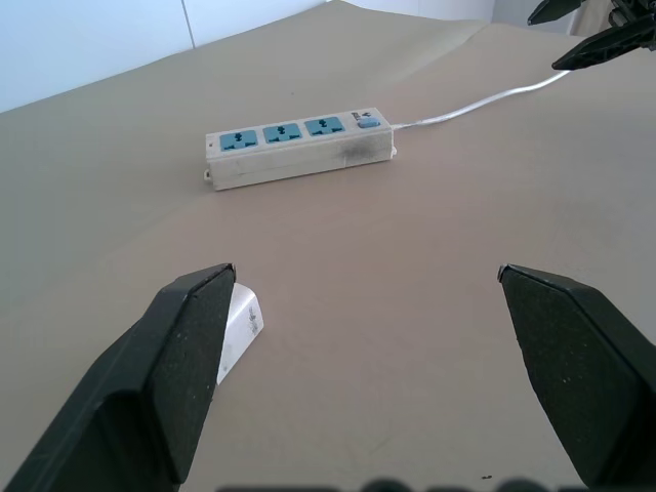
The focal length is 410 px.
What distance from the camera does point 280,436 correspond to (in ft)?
0.69

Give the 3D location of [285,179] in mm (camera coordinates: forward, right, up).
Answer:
(381, -39, 64)

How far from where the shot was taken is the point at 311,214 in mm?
341

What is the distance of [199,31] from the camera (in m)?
0.67

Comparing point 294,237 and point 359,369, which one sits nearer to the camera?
point 359,369

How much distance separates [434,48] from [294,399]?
58.8 centimetres

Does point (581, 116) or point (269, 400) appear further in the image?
point (581, 116)

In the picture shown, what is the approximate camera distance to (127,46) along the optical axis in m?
0.59

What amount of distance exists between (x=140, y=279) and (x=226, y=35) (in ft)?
1.91

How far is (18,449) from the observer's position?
0.688ft

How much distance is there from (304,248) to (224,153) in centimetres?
11.7

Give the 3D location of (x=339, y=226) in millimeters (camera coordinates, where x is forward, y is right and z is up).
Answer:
(329, 10, 18)

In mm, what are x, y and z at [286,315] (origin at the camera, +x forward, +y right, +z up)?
(265, -27, -44)

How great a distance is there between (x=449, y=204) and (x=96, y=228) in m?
0.30

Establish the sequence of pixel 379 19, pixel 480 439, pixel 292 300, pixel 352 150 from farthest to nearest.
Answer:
pixel 379 19 → pixel 352 150 → pixel 292 300 → pixel 480 439

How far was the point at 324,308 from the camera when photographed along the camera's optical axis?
26.8 cm

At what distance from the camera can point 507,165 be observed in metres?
0.38

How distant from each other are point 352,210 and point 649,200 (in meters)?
0.25

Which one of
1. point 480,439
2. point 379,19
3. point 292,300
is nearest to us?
point 480,439

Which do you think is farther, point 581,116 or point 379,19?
point 379,19

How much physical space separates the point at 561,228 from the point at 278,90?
14.95 inches

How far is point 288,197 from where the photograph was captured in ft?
1.18

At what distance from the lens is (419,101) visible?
1.578 ft
